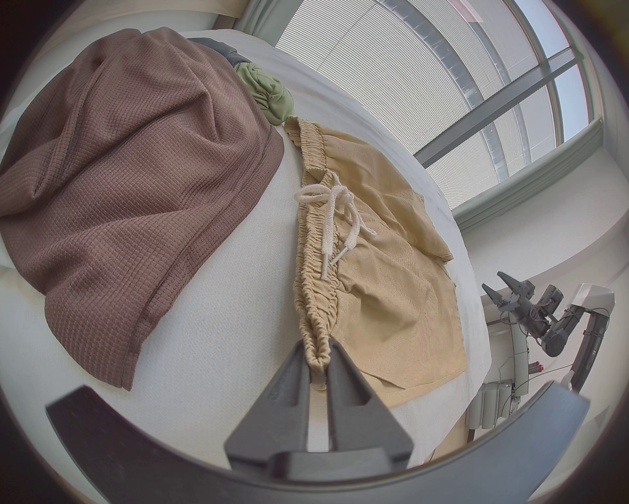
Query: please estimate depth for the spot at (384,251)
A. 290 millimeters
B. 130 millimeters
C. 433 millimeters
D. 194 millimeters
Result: D
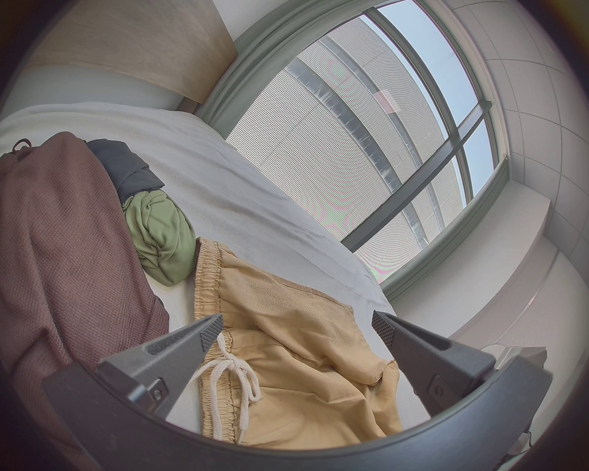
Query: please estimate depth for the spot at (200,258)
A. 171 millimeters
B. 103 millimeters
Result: A
